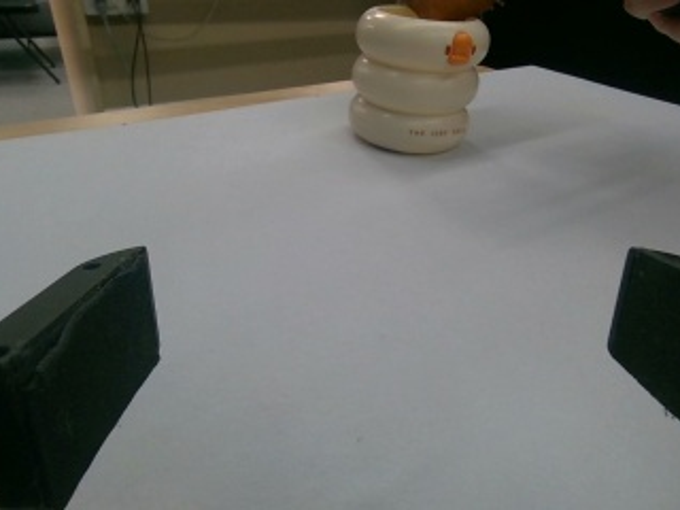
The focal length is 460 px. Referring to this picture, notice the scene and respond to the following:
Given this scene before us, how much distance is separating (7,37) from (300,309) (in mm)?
3339

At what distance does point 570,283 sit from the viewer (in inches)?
9.90

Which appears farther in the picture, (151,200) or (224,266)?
(151,200)

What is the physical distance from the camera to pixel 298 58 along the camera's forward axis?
167.6 centimetres

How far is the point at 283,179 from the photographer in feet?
1.082

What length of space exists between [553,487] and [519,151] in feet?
1.035

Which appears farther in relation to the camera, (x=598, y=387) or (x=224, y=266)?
(x=224, y=266)

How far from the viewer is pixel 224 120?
1.377ft

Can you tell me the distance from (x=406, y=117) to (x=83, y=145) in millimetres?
250

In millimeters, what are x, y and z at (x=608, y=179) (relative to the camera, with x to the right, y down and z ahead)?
(216, -61, 371)

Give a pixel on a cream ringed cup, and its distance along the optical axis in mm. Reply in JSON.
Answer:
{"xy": [415, 79], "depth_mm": 345}

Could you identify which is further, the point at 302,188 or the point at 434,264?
the point at 302,188

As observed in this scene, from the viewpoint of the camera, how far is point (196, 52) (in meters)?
1.488

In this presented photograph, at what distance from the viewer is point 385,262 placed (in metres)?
0.255

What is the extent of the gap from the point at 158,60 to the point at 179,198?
53.76 inches

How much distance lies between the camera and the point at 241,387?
180mm

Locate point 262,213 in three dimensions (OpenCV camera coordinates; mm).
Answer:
(-49, -26, 289)

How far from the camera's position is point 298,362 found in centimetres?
19.2
